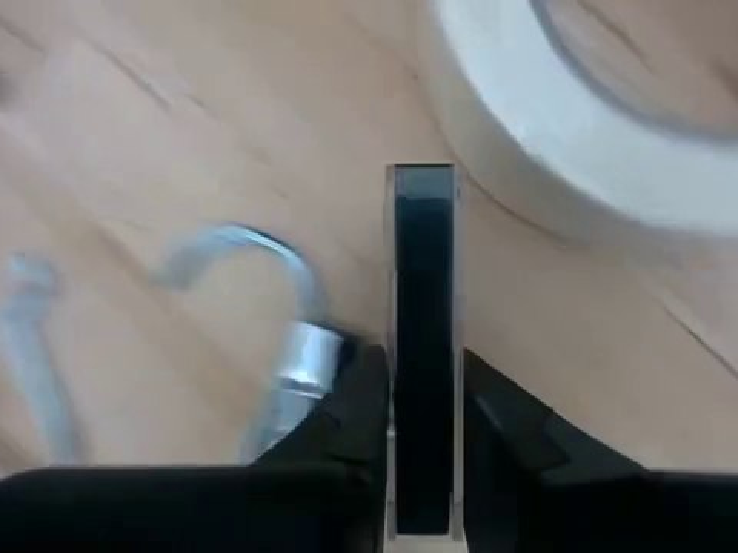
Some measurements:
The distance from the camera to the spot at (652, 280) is 129 millimeters.
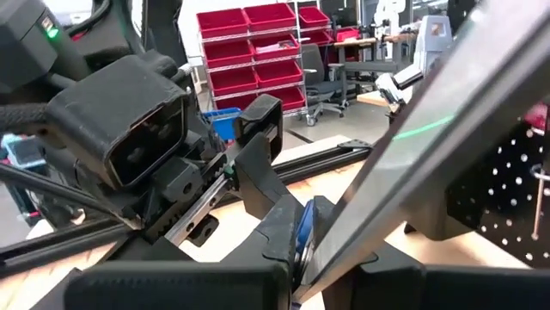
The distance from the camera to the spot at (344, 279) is 65 millimeters.
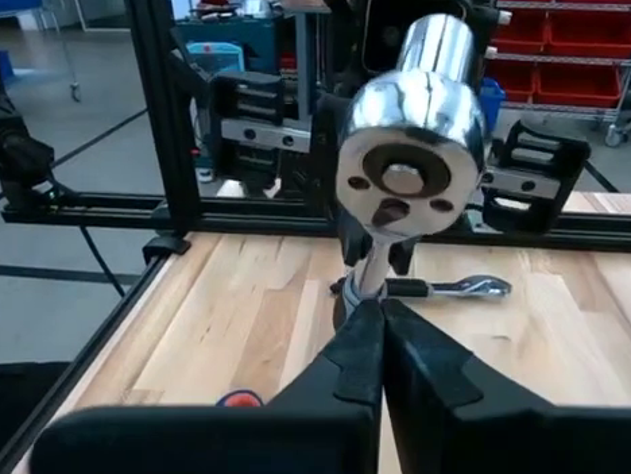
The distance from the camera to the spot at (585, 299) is 481 millimeters.
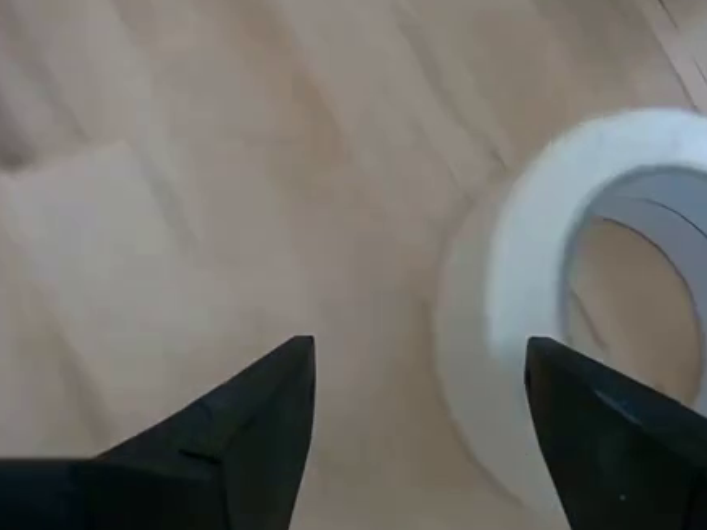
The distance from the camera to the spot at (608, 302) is 168 millimeters.
